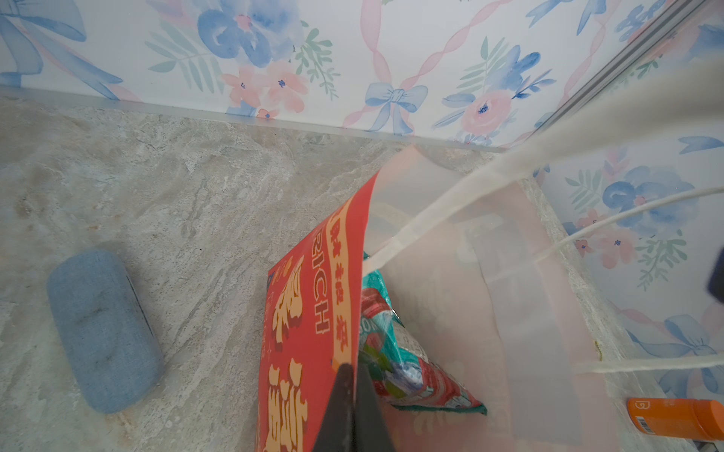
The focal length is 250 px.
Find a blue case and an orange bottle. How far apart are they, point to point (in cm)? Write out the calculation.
Blue case: pixel (114, 353), depth: about 24.1 cm
Orange bottle: pixel (647, 410), depth: about 44.5 cm
Offset across the image: about 76.9 cm
Depth offset = 44.5 - 24.1 = 20.4 cm
Straight-line distance = sqrt(offset across the image^2 + depth offset^2) = sqrt(76.9^2 + 20.4^2) = 79.6 cm
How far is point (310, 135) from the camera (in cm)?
50.9
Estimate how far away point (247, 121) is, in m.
0.48
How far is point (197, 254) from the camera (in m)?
0.34
